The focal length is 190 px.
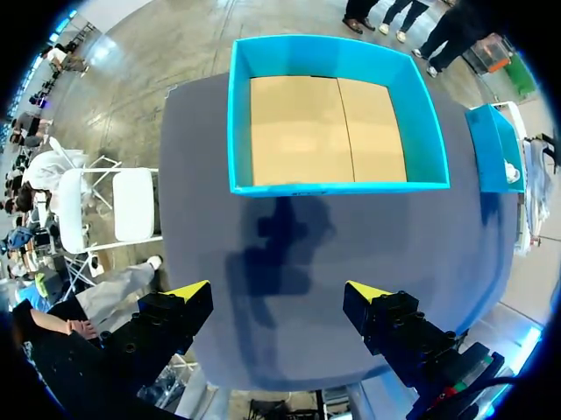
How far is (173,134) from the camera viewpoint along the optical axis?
0.37m

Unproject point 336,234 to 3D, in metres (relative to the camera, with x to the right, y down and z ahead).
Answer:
(0.120, 0.043, 0.375)

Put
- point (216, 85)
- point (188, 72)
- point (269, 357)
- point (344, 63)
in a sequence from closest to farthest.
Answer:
point (344, 63), point (216, 85), point (269, 357), point (188, 72)

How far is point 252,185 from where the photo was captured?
359 mm

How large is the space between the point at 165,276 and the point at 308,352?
1264 mm

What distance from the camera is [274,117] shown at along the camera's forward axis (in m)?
0.36

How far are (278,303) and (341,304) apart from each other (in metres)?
0.15

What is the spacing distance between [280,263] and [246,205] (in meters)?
0.14

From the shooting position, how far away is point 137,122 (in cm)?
117.6

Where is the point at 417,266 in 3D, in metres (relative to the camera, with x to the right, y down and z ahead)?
(0.365, 0.137, 0.374)

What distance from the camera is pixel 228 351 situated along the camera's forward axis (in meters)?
0.40

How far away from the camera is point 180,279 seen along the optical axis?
1.284 feet

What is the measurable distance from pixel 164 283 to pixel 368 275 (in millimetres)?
1451

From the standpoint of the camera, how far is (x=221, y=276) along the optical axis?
387 millimetres

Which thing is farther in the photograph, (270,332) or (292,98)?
(270,332)

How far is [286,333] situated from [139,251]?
4.718 ft

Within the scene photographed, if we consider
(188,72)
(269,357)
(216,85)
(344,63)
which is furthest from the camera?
(188,72)

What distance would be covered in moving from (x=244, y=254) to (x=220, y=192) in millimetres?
140

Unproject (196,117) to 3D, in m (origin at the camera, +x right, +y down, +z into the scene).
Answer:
(-0.196, -0.231, 0.368)

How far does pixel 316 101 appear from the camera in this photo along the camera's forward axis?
0.35m

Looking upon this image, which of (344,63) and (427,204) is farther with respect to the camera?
(427,204)

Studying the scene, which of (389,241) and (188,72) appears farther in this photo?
(188,72)

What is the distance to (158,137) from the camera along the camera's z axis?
3.849ft
